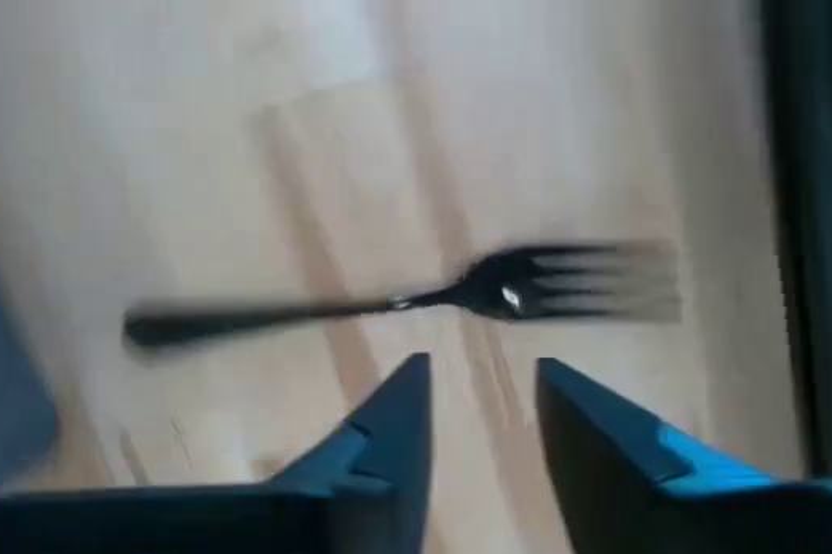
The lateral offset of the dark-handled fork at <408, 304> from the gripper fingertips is 0.023m to the left.
